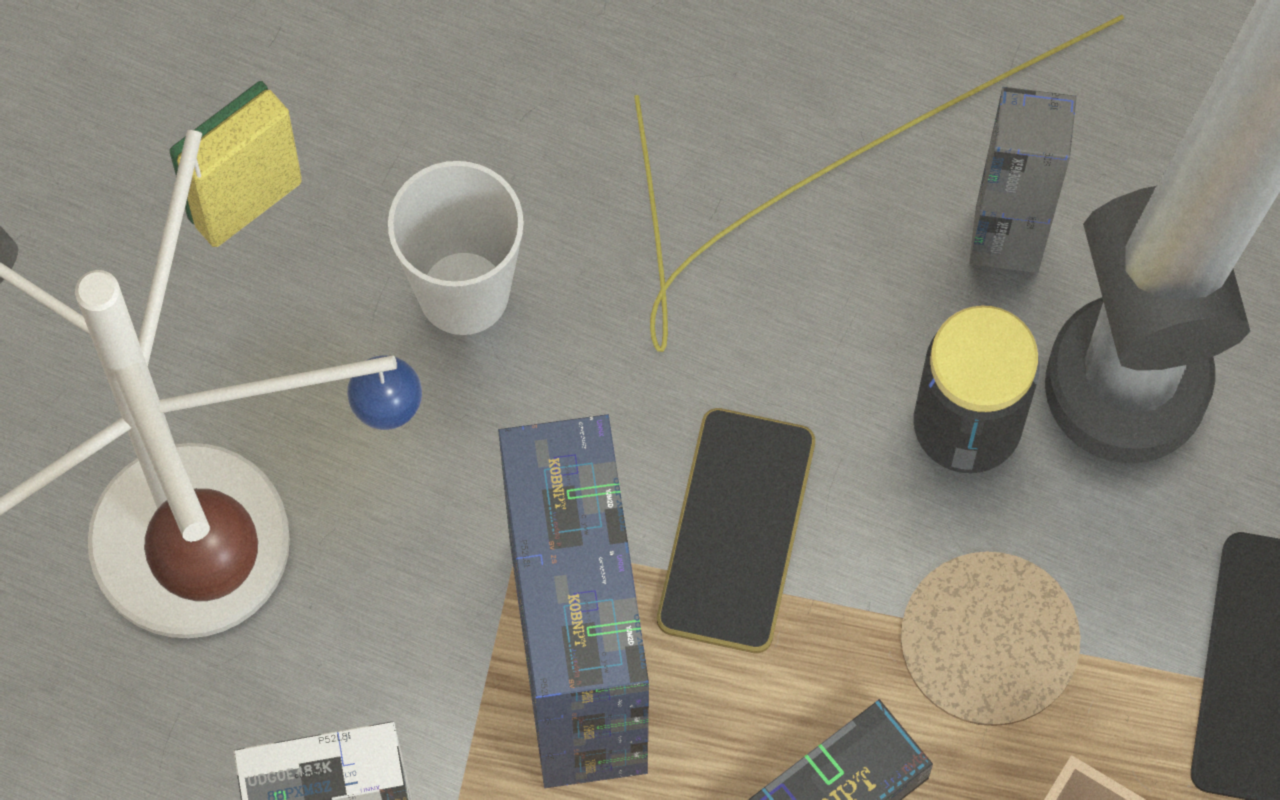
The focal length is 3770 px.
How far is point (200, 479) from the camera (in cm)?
221.6
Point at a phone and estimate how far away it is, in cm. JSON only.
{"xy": [736, 530], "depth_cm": 221.1}
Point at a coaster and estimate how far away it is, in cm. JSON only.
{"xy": [990, 638], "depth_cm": 219.3}
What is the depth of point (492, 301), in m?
2.212
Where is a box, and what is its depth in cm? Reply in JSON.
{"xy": [576, 600], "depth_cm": 199.6}
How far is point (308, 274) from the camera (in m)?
2.275
